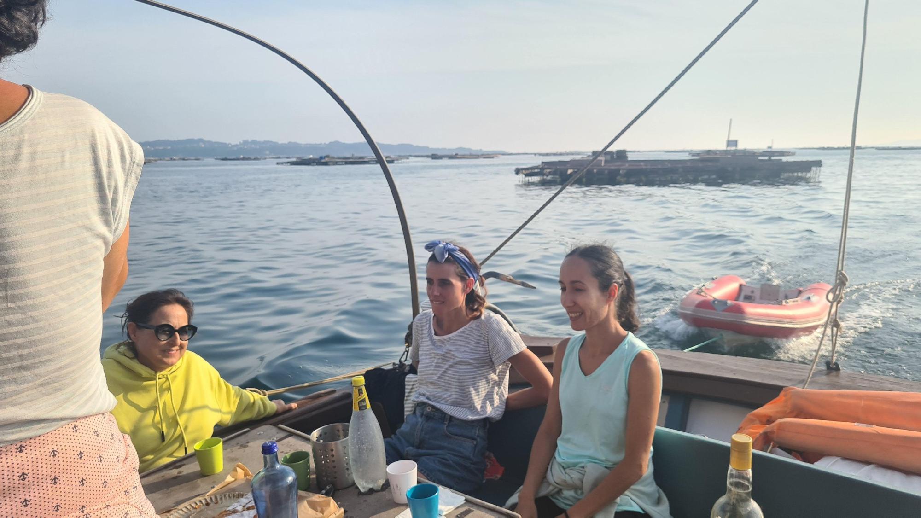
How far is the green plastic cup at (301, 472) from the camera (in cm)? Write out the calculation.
Opposite edges: (299, 450), (299, 489)
Actual span ≈ 12.9 cm
Span in the image = 489 - 450 = 39 px
Focal length ≈ 590 px
Distance from the camera = focal length · actual span / span in the image = 590 · 12.9 / 39 = 195.2 cm
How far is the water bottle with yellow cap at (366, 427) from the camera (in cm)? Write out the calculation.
Opposite edges: (356, 376), (371, 491)
Actual span ≈ 37.1 cm
Span in the image = √((371 - 356)² + (491 - 376)²) = 116 px
Distance from the camera = focal length · actual span / span in the image = 590 · 37.1 / 116 = 188.7 cm
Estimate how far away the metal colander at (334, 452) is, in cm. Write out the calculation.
Opposite edges: (330, 423), (336, 490)
Actual span ≈ 21.3 cm
Span in the image = √((336 - 330)² + (490 - 423)²) = 67 px
Distance from the camera = focal length · actual span / span in the image = 590 · 21.3 / 67 = 187.6 cm
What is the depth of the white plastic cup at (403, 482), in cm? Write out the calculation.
Opposite edges: (401, 460), (401, 504)
Actual span ≈ 13.3 cm
Span in the image = 504 - 460 = 44 px
Distance from the camera = focal length · actual span / span in the image = 590 · 13.3 / 44 = 178.3 cm
